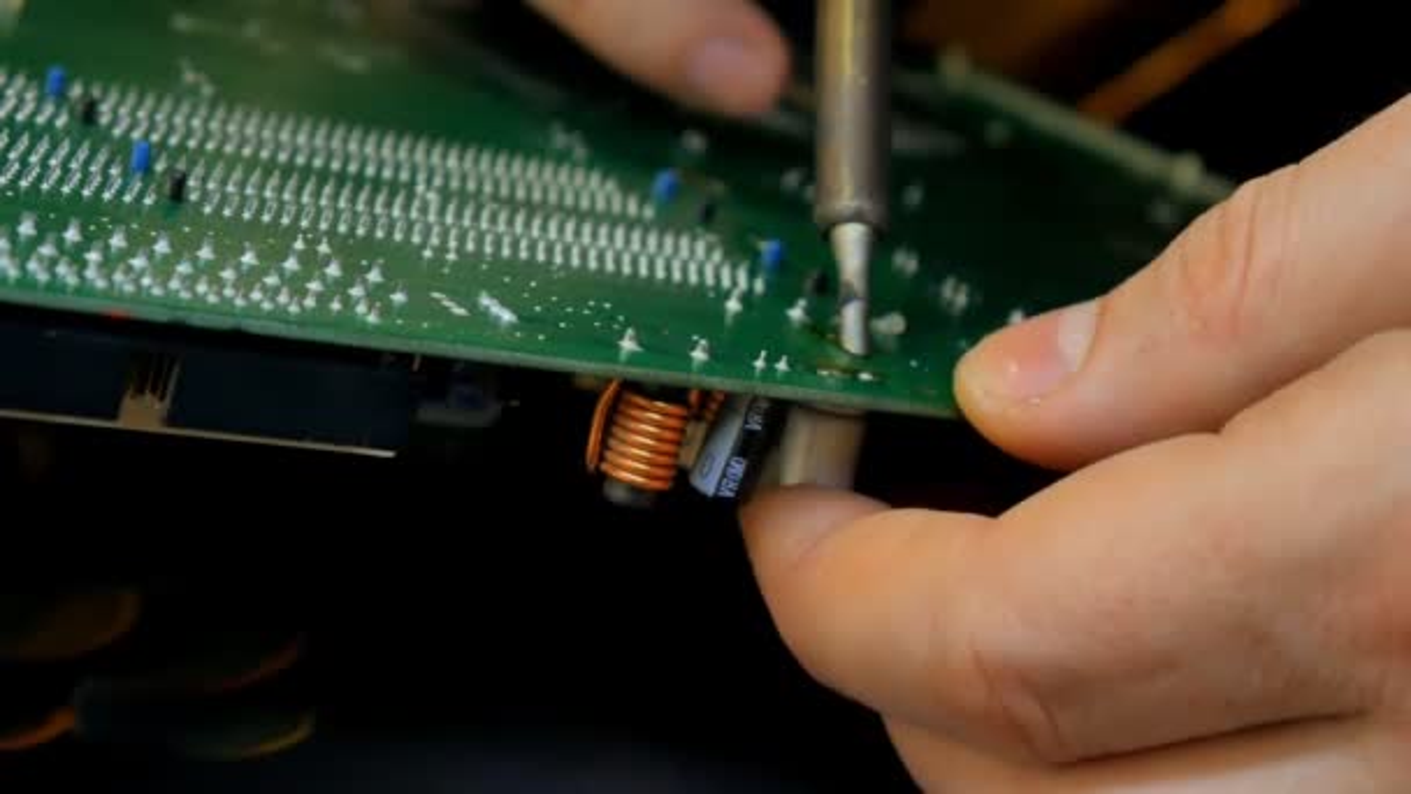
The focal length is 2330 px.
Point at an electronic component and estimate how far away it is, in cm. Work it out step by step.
Position in the image: (646, 437)
Endpoints: (604, 493), (692, 391)
Span in the image = √((692 - 604)² + (493 - 391)²) = 135 px
Real span ≈ 1.5 cm
Depth = focal length · real span / span in the image = 2330 · 1.5 / 135 = 25.9 cm
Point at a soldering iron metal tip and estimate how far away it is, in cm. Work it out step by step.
Position in the image: (852, 284)
Endpoints: (852, 224), (855, 354)
Span in the image = √((855 - 852)² + (354 - 224)²) = 130 px
Real span ≈ 1.5 cm
Depth = focal length · real span / span in the image = 2330 · 1.5 / 130 = 26.9 cm
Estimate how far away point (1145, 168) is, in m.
0.351
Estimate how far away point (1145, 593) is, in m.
0.233
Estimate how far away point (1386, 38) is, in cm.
34.6
